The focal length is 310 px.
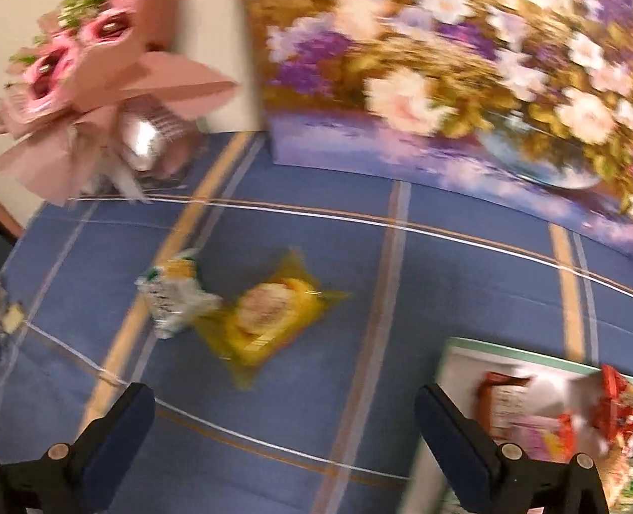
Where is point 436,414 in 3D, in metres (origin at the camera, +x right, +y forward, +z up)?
(0.040, 0.084, -0.049)

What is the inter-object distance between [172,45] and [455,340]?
1.525 feet

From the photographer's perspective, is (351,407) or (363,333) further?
(363,333)

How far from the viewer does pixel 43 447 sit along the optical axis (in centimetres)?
17.8

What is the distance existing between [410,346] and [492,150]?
0.709ft

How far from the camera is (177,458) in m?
0.19

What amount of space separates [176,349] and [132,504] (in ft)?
0.49

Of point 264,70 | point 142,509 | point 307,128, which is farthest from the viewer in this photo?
point 307,128

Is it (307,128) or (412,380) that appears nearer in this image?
(412,380)

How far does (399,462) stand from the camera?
0.18 meters

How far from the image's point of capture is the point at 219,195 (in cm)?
34.7

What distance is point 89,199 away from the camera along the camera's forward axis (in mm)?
392

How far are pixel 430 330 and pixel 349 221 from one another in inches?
5.18

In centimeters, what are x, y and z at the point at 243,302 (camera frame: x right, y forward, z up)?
(-5.2, 21.5, -3.3)

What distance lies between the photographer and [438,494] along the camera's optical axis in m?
0.16

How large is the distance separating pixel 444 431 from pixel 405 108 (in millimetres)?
284

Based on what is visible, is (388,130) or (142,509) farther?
(388,130)

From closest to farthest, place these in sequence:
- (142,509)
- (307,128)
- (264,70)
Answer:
(142,509) < (264,70) < (307,128)

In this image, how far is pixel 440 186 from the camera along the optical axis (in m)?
0.32

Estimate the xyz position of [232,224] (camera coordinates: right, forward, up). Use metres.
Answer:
(-0.088, 0.318, 0.036)

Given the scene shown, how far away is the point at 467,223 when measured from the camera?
11.61 inches

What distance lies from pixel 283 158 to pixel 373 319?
22.1 centimetres

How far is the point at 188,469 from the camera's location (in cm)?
18.1
